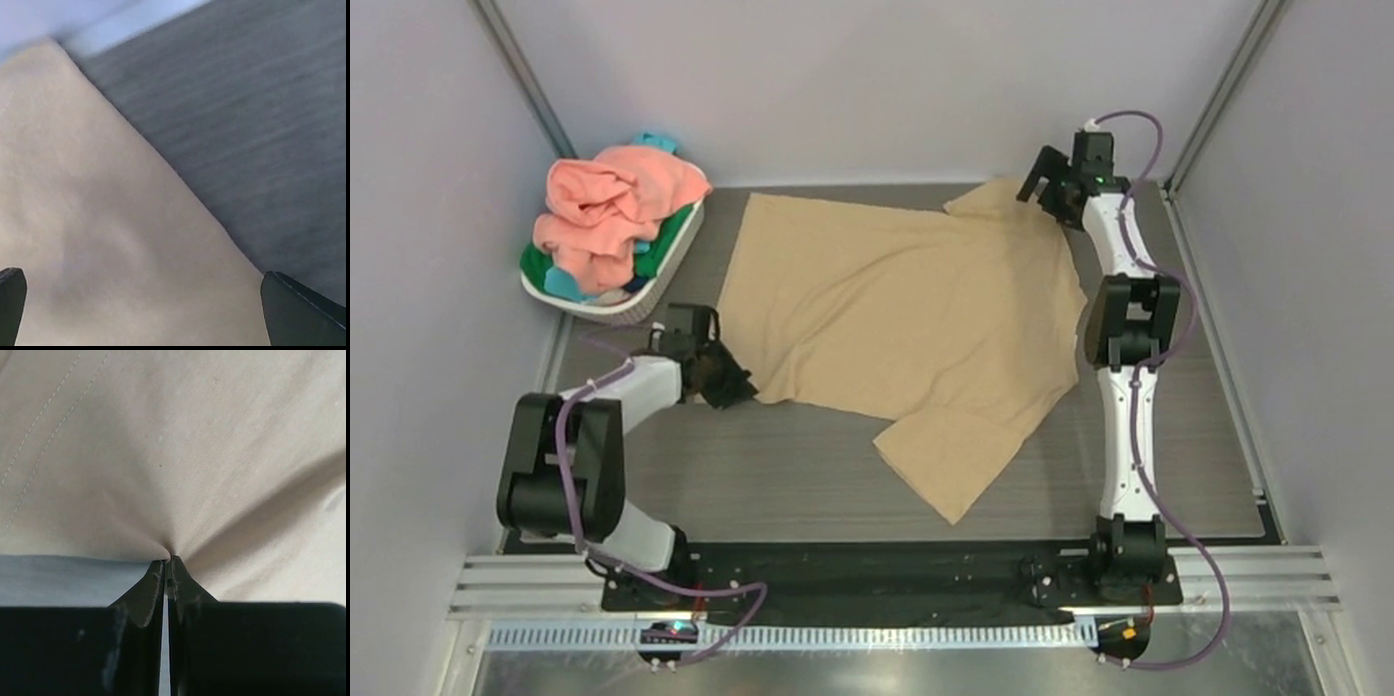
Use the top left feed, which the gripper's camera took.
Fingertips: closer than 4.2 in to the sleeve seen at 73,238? Yes
